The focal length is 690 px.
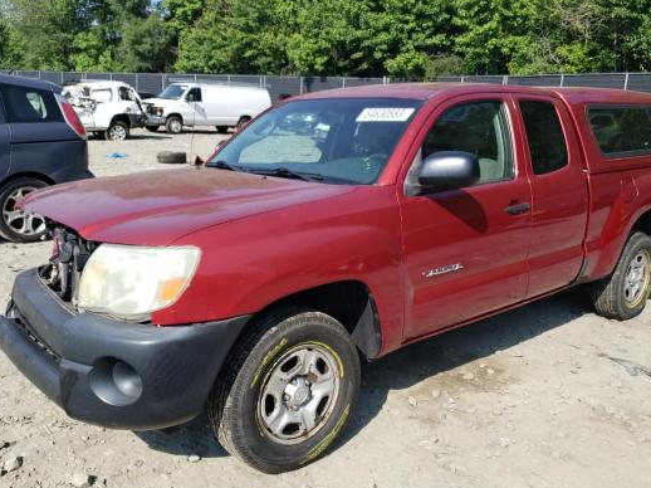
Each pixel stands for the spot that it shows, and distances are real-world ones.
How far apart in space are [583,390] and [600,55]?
2998 centimetres

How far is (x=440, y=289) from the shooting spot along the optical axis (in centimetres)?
377

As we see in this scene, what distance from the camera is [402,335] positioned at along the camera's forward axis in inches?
144

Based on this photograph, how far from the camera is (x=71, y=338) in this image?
9.62ft

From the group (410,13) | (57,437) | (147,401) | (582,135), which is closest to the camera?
(147,401)

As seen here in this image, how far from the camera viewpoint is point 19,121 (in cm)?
737

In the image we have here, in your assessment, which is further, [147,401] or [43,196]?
[43,196]

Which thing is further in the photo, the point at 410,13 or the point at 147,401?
the point at 410,13

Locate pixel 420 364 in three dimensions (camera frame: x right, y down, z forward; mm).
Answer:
(639, 807, 4622)

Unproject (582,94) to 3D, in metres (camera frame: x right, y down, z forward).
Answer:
(1.87, -1.08, 4.97)

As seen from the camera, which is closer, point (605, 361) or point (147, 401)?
point (147, 401)

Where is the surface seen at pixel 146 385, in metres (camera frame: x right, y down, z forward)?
(-0.72, 0.57, 2.80)

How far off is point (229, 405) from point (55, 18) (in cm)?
6679

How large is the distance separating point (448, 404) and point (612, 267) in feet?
6.72

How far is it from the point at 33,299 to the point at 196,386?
3.57 ft

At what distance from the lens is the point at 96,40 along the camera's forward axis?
6072cm

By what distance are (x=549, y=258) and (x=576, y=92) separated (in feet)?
4.40

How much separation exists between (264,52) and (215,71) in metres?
4.45

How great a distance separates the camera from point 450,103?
3.95 meters

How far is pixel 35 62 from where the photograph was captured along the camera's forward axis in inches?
2485

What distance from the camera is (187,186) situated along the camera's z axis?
370 cm

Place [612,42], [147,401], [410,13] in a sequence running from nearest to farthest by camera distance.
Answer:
1. [147,401]
2. [612,42]
3. [410,13]

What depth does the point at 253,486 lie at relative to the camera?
321cm
